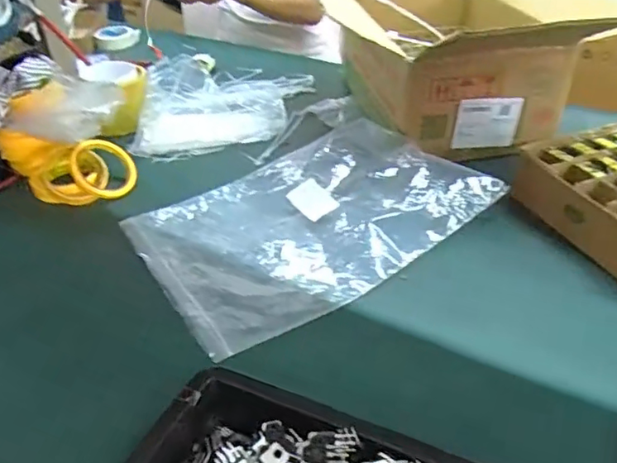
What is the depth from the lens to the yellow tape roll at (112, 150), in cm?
83.7
